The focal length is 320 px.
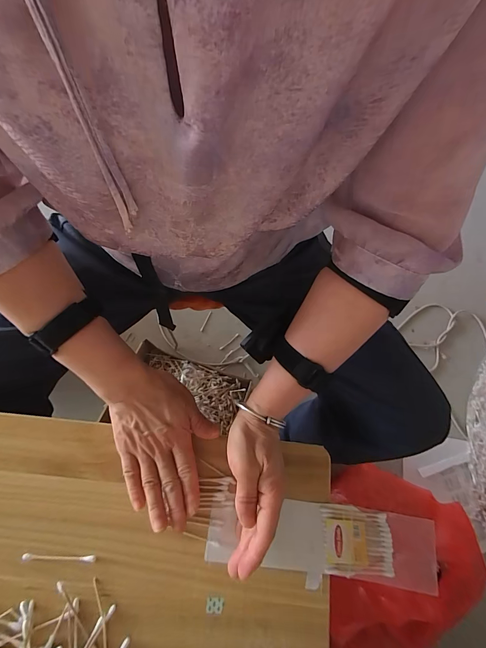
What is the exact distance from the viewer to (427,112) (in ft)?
0.593

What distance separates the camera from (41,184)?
22.9cm

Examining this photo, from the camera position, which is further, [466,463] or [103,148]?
[466,463]

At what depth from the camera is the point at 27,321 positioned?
0.286 m

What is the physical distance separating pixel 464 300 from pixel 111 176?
135.7cm

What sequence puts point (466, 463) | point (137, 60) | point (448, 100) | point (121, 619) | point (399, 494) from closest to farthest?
point (137, 60)
point (448, 100)
point (121, 619)
point (399, 494)
point (466, 463)

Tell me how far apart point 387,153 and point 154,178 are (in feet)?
0.509

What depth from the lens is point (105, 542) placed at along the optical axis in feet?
1.085

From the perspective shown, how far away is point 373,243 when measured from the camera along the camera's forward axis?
0.260 metres

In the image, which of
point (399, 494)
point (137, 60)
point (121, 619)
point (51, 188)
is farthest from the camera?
point (399, 494)

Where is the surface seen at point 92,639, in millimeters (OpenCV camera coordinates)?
(-143, 299, 299)

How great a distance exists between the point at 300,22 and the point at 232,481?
1.239 ft

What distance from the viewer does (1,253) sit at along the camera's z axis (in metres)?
0.262

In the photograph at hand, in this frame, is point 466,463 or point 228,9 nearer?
point 228,9

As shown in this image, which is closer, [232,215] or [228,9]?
[228,9]

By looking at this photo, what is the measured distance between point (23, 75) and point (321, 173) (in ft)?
0.603

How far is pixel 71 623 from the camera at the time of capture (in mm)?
302

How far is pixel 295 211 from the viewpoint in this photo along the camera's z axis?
0.261 m

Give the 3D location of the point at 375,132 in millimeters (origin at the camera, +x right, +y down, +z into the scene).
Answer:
(80, -116, 191)

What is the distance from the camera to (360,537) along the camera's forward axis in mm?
341

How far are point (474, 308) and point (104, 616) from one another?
4.381ft

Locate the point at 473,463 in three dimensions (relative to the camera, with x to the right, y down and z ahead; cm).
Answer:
(60.6, 36.7, 83.1)

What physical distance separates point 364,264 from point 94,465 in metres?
0.354
